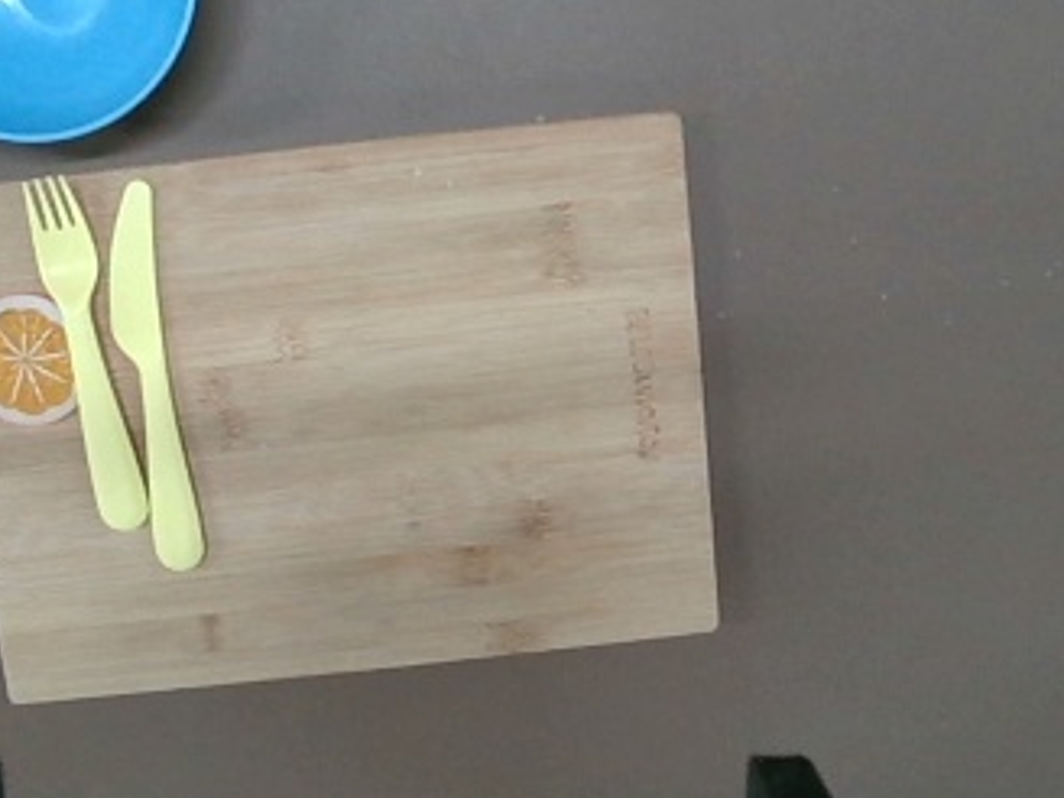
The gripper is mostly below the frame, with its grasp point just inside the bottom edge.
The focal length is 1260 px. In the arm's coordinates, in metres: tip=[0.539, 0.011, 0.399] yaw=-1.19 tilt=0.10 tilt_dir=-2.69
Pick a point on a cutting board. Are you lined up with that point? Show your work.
Cutting board: at (436, 335)
Where the gripper would land: (428, 285)
Gap right in the picture ≈ 0.003 m
Gap up in the picture ≈ -0.023 m
Picture right, in the arm's axes = (cos(yaw), sin(yaw)) = (cos(-1.19), sin(-1.19)) = (0.372, -0.928)
Picture up, in the arm's axes = (-sin(yaw), cos(yaw)) = (0.928, 0.372)
Move = gap right × picture right + gap up × picture up = 0.003 × (0.372, -0.928) + (-0.023) × (0.928, 0.372) = (-0.020, -0.011) m
Goal = tip + move = (0.539, 0.011) + (-0.020, -0.011) = (0.519, 0.000) m
Length of the move = √((-0.020)² + (-0.011)²) = 0.023 m
Lined up (within 0.02 m)? 0.023 ≥ 0.02, so no
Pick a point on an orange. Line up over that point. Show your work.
Orange: at (17, 358)
Where the gripper would land: (428, 285)
Gap right in the picture ≈ -0.179 m
Gap up in the picture ≈ -0.027 m
Picture right, in the arm's axes = (cos(yaw), sin(yaw)) = (cos(-1.19), sin(-1.19)) = (0.372, -0.928)
Picture up, in the arm's axes = (-sin(yaw), cos(yaw)) = (0.928, 0.372)
Move = gap right × picture right + gap up × picture up = -0.179 × (0.372, -0.928) + (-0.027) × (0.928, 0.372) = (-0.092, 0.156) m
Goal = tip + move = (0.539, 0.011) + (-0.092, 0.156) = (0.447, 0.167) m
Length of the move = √((-0.092)² + 0.156²) = 0.181 m
Lined up already (within 0.02 m)? 0.181 ≥ 0.02, so no
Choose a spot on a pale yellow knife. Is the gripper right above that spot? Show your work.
Pale yellow knife: at (134, 261)
Where the gripper would land: (428, 285)
Gap right in the picture ≈ -0.126 m
Gap up in the picture ≈ 0.014 m
Picture right, in the arm's axes = (cos(yaw), sin(yaw)) = (cos(-1.19), sin(-1.19)) = (0.372, -0.928)
Picture up, in the arm's axes = (-sin(yaw), cos(yaw)) = (0.928, 0.372)
Move = gap right × picture right + gap up × picture up = -0.126 × (0.372, -0.928) + 0.014 × (0.928, 0.372) = (-0.034, 0.122) m
Goal = tip + move = (0.539, 0.011) + (-0.034, 0.122) = (0.505, 0.133) m
Length of the move = √((-0.034)² + 0.122²) = 0.127 m
Lined up (within 0.02 m)? 0.127 ≥ 0.02, so no
